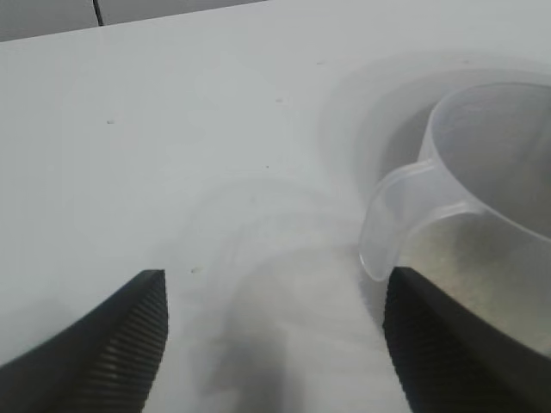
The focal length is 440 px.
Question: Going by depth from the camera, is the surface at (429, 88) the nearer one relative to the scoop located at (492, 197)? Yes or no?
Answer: No.

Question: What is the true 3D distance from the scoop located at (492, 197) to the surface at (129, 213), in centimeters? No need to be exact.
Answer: About 18 cm.

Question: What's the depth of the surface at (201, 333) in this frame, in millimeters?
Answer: About 176 mm.

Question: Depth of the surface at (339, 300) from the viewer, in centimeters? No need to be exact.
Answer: About 19 cm.

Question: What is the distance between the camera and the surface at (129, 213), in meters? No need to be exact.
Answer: About 0.22 m.

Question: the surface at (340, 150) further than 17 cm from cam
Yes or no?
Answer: Yes.

